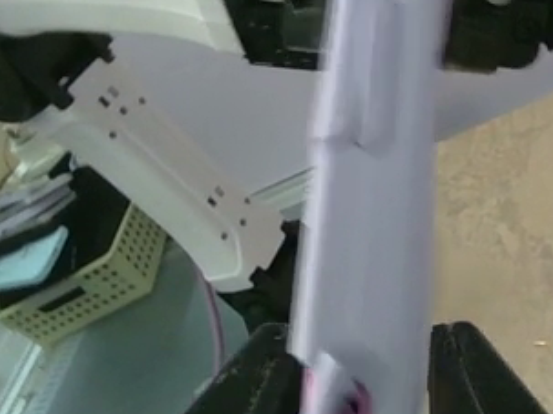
Which is nearer in depth, the spot at pixel column 22, row 159 or the spot at pixel column 223, row 41?
[A] the spot at pixel column 22, row 159
[B] the spot at pixel column 223, row 41
B

Distance, the spot at pixel column 223, row 41 to the spot at pixel column 548, row 403?
[A] 206 mm
[B] 578 mm
[C] 345 mm
C

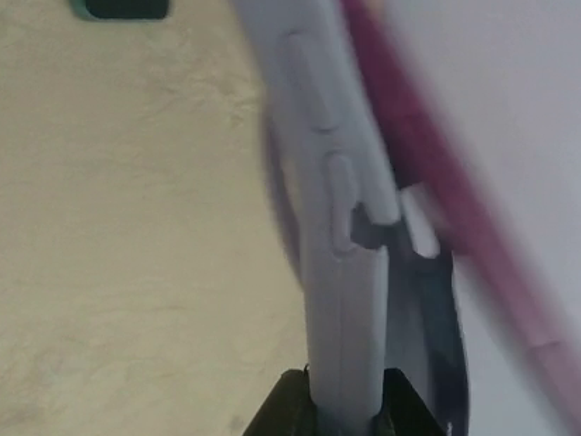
Which is nearer in depth, the spot at pixel column 511, row 398 or the spot at pixel column 172, row 232?
[A] the spot at pixel column 511, row 398
[B] the spot at pixel column 172, row 232
B

Distance, the spot at pixel column 220, row 41 to the spot at pixel column 99, row 276?
[A] 317 mm
[B] 545 mm
[C] 185 mm
C

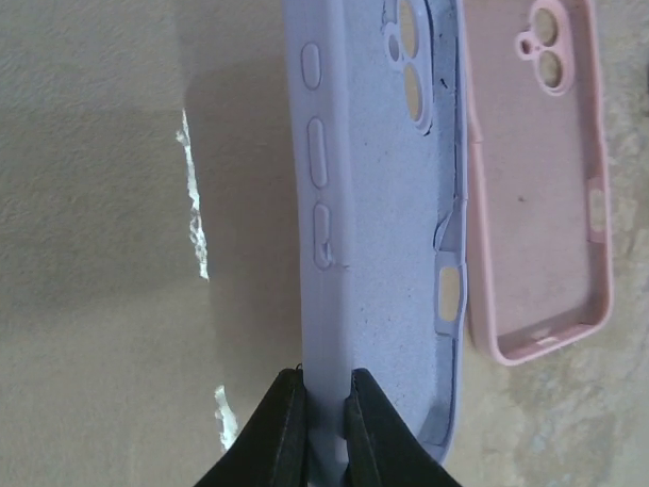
Which is nearer in depth, the spot at pixel column 612, row 198 or the spot at pixel column 184, row 12?
[A] the spot at pixel column 184, row 12
[B] the spot at pixel column 612, row 198
A

Distance, the spot at pixel column 366, row 294 to the spot at pixel column 612, row 198?
[A] 158 mm
[B] 332 mm
A

